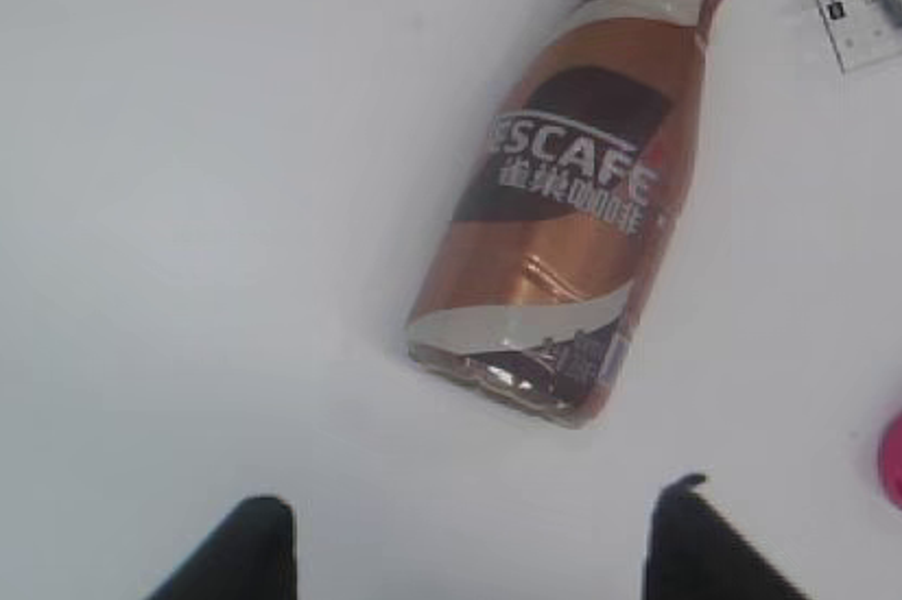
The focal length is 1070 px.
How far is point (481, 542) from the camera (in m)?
0.31
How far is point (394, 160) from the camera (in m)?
0.32
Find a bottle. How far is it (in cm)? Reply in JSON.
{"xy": [542, 271], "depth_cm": 26.4}
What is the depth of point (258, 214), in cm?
31.1
